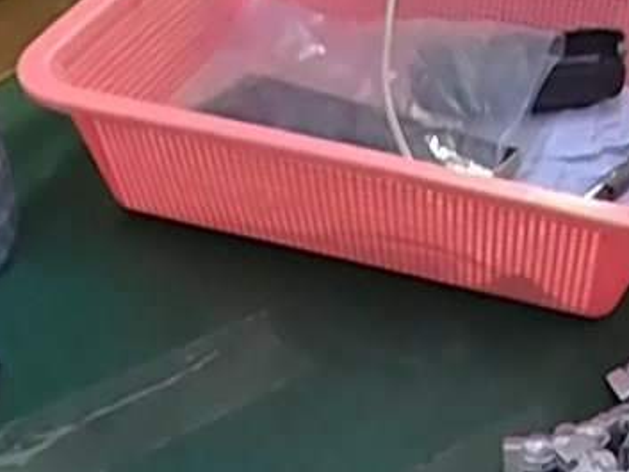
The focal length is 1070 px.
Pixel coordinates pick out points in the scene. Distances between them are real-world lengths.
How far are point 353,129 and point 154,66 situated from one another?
4.77 inches

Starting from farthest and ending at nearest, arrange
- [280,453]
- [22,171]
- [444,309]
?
[22,171], [444,309], [280,453]

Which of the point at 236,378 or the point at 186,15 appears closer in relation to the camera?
the point at 236,378

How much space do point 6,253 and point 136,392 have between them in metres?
0.112

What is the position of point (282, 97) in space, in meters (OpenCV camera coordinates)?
(-0.015, -0.066, 0.520)

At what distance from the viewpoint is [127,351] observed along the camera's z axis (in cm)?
45.9

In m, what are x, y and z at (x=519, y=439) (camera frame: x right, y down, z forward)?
(0.076, 0.076, 0.391)

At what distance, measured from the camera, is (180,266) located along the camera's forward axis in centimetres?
50.3

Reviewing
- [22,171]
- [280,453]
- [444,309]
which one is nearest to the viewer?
[280,453]

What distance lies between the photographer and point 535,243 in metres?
0.429

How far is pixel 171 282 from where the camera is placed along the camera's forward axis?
49.7cm

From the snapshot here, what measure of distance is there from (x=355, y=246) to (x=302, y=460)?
0.365 ft

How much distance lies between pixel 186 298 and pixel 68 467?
0.341 ft

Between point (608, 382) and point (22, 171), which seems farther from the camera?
point (22, 171)

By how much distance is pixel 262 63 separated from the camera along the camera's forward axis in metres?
0.602

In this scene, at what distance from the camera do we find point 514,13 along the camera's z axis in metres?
0.576

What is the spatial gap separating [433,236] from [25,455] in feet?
0.598

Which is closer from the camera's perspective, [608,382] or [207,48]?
[608,382]

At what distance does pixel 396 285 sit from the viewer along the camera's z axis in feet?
1.566

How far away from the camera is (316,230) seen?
48.5 cm

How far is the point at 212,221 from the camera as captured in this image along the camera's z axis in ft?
1.665

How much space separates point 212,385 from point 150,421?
29mm

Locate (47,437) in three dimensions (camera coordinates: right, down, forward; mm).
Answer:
(-101, 77, 421)
